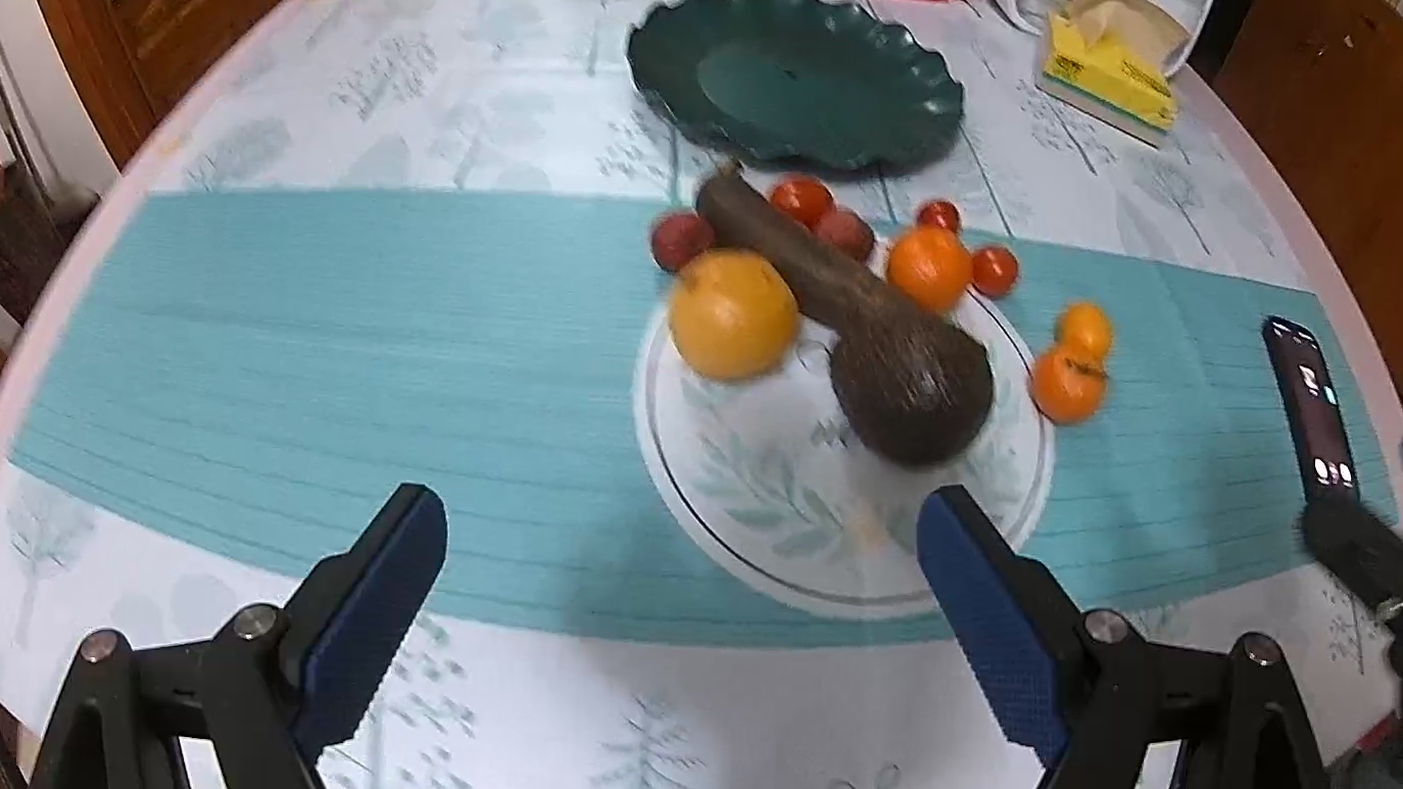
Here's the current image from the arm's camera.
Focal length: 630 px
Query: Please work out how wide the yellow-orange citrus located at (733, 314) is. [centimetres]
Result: Just about 5.2 centimetres.
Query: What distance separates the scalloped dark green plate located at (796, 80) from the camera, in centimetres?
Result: It's about 41.9 centimetres away.
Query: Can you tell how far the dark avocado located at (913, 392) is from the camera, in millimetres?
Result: The depth is 222 millimetres.
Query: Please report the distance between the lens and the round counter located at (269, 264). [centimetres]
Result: Looks like 30.6 centimetres.
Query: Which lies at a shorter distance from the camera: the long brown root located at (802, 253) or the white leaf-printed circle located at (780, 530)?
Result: I'd say the white leaf-printed circle.
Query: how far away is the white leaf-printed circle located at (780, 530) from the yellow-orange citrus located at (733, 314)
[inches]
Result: About 3.4 inches.
